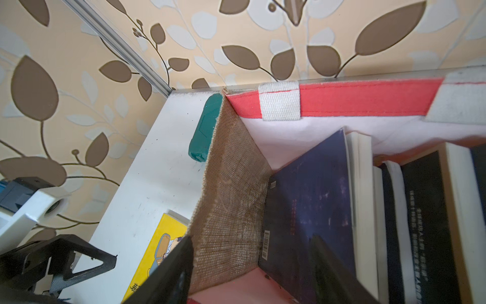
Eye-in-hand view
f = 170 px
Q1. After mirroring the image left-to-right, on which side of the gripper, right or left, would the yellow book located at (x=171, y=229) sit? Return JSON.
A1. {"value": "right"}

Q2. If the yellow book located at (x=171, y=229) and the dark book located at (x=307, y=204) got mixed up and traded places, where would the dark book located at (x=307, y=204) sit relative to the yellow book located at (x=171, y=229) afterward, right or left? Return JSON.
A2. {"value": "left"}

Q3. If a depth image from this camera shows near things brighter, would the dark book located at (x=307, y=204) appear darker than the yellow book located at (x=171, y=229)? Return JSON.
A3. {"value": "no"}

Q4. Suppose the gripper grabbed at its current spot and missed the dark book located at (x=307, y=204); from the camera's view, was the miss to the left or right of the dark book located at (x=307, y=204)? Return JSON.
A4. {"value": "left"}

